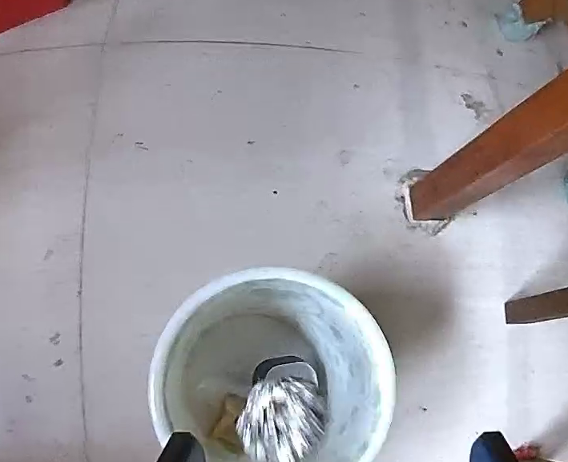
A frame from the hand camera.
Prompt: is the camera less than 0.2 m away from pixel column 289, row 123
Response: No

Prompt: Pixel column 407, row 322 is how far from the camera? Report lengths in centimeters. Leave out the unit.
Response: 54.9

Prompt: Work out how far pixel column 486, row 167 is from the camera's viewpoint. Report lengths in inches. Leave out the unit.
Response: 16.9

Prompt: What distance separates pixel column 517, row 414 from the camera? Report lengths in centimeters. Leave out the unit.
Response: 54.4

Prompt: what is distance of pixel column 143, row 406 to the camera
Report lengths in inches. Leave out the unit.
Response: 18.7

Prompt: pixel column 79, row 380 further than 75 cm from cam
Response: No

